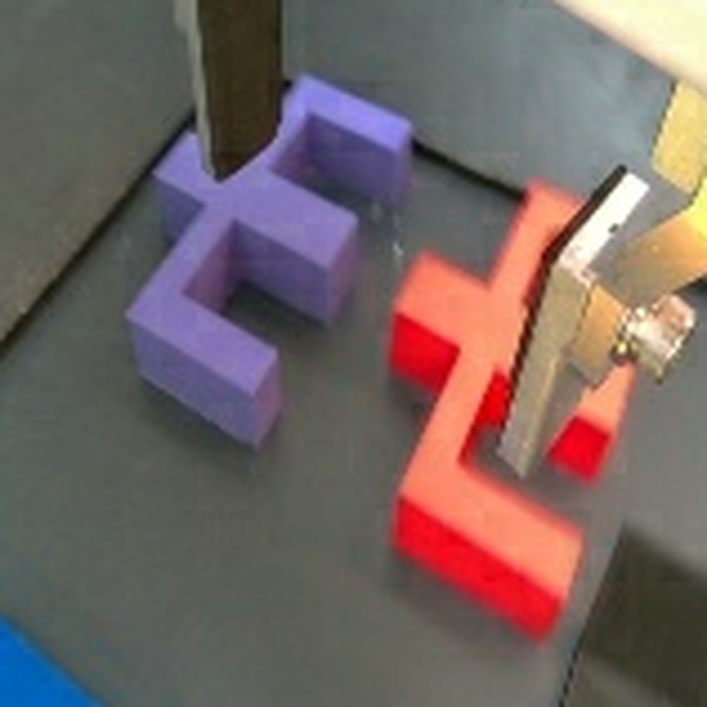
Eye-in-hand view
The point at (x=592, y=704) sits 0.25m from the camera.
Weighing the point at (x=548, y=15) against the point at (x=29, y=610) for camera distance, the nearer is the point at (x=29, y=610).
The camera is separated from the point at (x=73, y=534) by 0.28m.
